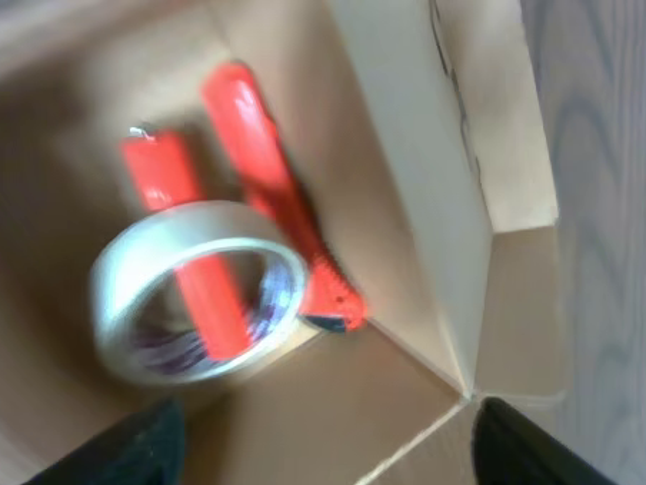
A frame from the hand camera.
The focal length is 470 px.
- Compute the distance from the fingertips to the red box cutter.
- 153 millimetres.
